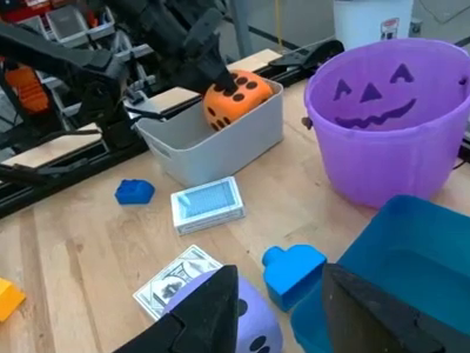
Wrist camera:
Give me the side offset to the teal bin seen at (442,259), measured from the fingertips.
right: 7.6 inches
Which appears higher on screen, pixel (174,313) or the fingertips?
the fingertips
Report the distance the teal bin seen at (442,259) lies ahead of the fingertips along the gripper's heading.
9.7 inches
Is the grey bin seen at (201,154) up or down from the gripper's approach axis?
down
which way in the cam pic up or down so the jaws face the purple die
down
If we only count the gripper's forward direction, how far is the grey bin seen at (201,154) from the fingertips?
15.6 inches
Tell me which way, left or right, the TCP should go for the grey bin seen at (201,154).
left
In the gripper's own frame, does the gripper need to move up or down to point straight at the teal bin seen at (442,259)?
down
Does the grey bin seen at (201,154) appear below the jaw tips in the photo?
no
